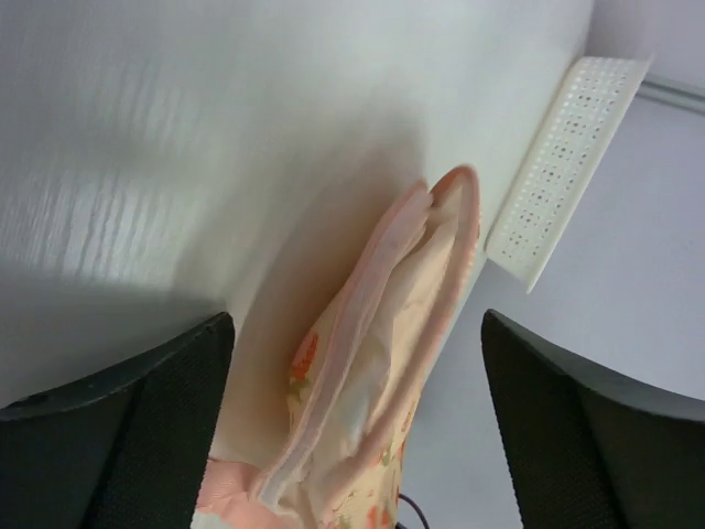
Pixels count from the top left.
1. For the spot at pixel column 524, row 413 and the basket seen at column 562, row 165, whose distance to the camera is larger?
The basket seen at column 562, row 165.
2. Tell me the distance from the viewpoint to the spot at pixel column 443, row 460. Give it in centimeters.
86.5 centimeters.
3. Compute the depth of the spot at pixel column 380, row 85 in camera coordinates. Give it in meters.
0.173 meters.
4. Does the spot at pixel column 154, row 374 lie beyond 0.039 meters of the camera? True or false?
True.
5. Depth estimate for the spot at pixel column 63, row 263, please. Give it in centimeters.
9.1 centimeters.
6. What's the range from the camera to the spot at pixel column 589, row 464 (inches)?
3.1 inches.
